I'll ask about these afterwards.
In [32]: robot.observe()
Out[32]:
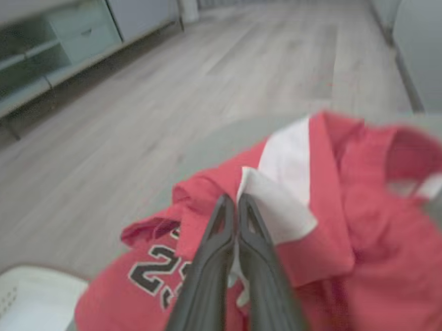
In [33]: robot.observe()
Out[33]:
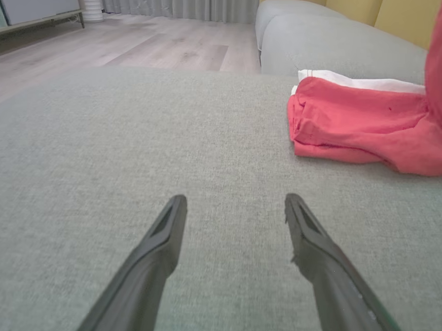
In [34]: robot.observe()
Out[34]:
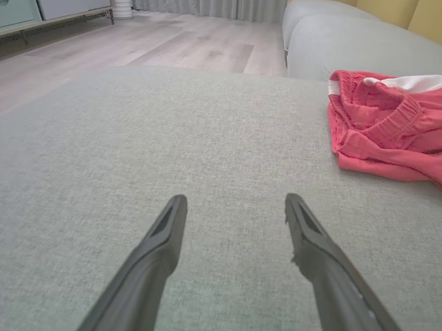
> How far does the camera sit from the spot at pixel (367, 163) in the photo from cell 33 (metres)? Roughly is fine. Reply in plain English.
Relative to the camera, the spot at pixel (367, 163) in the photo from cell 33 sits at a depth of 0.2 meters.
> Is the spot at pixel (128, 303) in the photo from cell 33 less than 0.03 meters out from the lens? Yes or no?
No.
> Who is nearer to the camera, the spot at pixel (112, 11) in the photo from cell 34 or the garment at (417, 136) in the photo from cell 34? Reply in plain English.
Between the spot at pixel (112, 11) in the photo from cell 34 and the garment at (417, 136) in the photo from cell 34, the one closer to the camera is the garment at (417, 136) in the photo from cell 34.
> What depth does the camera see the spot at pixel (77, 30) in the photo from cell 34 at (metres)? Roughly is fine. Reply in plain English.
The depth of the spot at pixel (77, 30) in the photo from cell 34 is 2.3 meters.
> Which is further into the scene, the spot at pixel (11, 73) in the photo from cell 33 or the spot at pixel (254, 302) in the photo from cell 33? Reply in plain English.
Given the spot at pixel (11, 73) in the photo from cell 33 and the spot at pixel (254, 302) in the photo from cell 33, the farther one from the lens is the spot at pixel (11, 73) in the photo from cell 33.
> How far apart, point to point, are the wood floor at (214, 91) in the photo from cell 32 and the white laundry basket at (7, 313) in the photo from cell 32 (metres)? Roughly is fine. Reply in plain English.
The straight-line distance between the wood floor at (214, 91) in the photo from cell 32 and the white laundry basket at (7, 313) in the photo from cell 32 is 1.1 meters.
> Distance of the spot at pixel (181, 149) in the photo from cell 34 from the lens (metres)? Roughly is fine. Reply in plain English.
The distance between the camera and the spot at pixel (181, 149) in the photo from cell 34 comes out to 0.2 meters.
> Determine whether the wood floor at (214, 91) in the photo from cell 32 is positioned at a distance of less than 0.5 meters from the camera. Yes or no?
No.
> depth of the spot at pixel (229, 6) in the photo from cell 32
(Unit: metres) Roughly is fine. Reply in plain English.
The depth of the spot at pixel (229, 6) in the photo from cell 32 is 3.2 meters.
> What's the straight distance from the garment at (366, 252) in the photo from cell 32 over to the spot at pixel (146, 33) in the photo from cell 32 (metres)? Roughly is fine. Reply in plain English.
The vector from the garment at (366, 252) in the photo from cell 32 to the spot at pixel (146, 33) in the photo from cell 32 has a length of 2.3 meters.
